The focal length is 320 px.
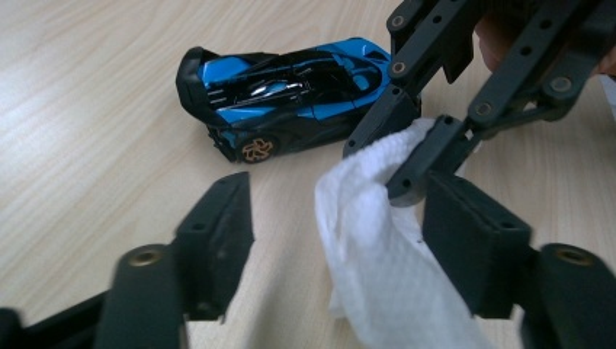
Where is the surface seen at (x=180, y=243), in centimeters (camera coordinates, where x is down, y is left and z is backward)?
(1.4, 2.6, -6.5)

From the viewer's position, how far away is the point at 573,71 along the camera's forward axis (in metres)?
0.103

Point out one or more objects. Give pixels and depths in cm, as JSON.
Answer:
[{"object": "wipe", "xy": [371, 240], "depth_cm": 8.6}]

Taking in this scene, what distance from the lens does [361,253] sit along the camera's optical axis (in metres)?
0.087

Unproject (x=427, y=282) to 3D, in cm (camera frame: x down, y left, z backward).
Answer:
(2.9, -3.2, -8.3)

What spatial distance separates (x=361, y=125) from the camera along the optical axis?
5.18 inches

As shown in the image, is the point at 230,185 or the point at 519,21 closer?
the point at 230,185

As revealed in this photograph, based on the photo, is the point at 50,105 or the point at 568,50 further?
the point at 50,105

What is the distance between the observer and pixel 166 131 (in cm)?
18.4

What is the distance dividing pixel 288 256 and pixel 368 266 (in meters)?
0.069

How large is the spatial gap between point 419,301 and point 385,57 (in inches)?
6.88

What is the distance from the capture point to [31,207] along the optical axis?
0.486ft

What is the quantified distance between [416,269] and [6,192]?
18.8 centimetres

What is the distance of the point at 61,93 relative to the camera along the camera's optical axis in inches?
7.58

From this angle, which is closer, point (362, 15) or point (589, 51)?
point (589, 51)

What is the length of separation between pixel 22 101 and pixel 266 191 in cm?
15.8

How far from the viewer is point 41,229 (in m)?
0.143

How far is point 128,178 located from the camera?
6.41 inches
